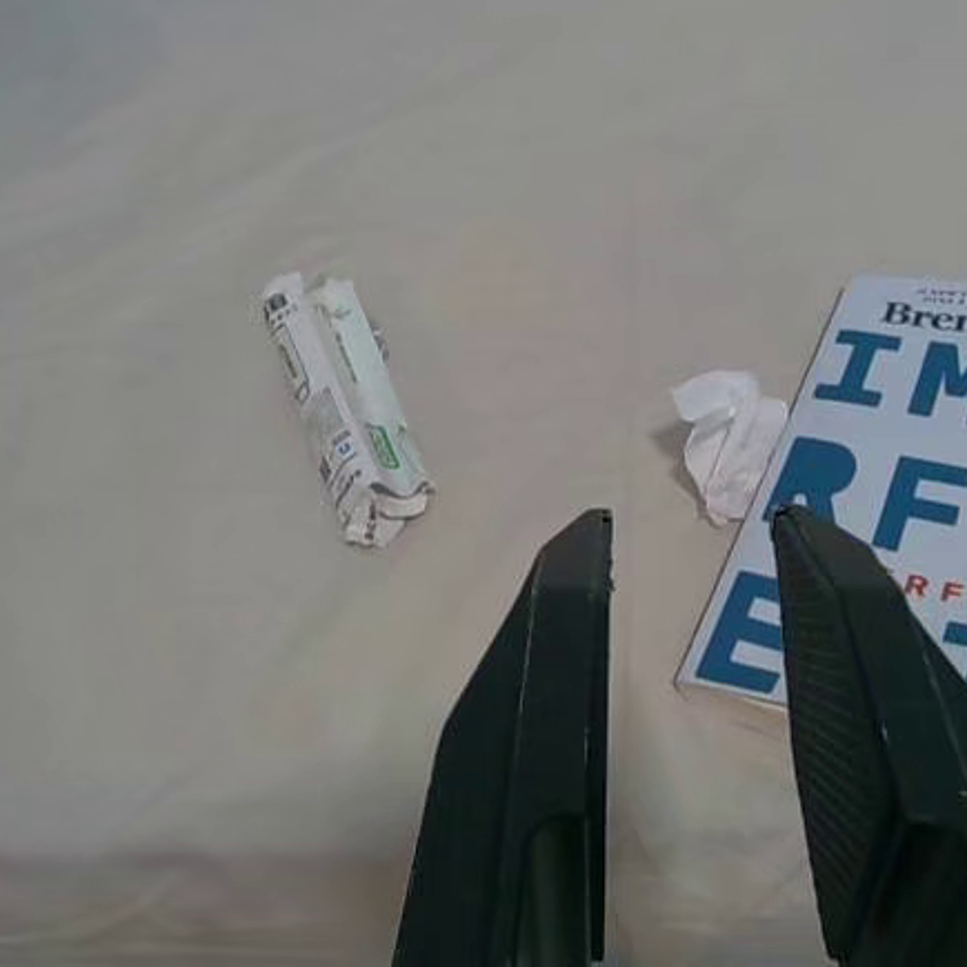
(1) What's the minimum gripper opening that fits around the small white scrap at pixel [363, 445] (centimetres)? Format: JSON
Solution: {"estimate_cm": 3.8}
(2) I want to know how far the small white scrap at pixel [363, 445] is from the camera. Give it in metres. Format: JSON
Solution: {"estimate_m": 0.337}
